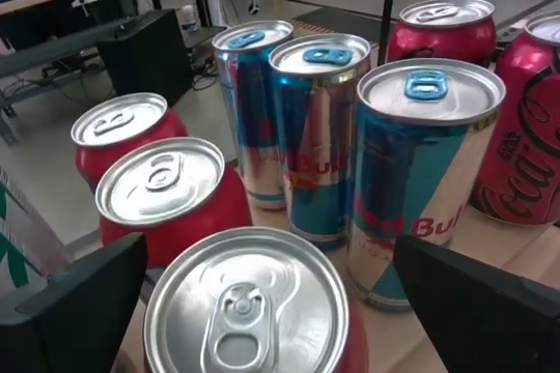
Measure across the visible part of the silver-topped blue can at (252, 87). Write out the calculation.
True size ≈ 13.6 cm
Edges: (252, 22), (252, 203)
Apparent size = 203 - 22 = 181 px
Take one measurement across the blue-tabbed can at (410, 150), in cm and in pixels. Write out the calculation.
True size ≈ 13.4 cm
Edges: (362, 297), (441, 59)
Apparent size = √((441 - 362)² + (297 - 59)²) = 251 px
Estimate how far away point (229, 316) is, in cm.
8.8
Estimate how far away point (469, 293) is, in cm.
7.6
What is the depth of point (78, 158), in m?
0.176
